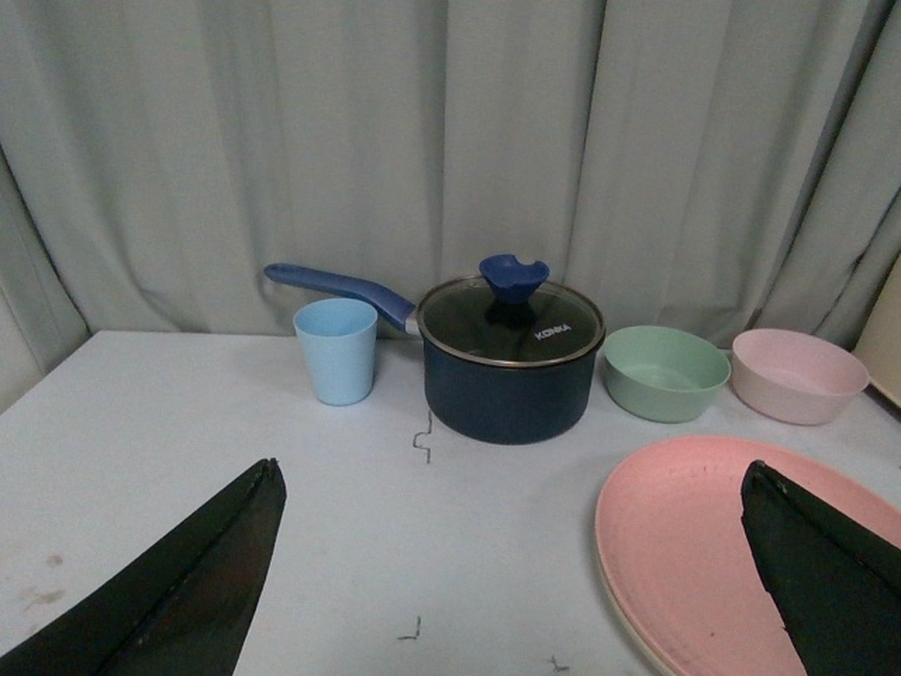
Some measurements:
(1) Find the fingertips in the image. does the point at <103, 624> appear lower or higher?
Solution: Lower.
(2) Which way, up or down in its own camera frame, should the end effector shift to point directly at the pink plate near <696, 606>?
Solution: Down.
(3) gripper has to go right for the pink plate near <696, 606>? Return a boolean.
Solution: True
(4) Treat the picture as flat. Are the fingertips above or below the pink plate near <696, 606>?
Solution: Above.
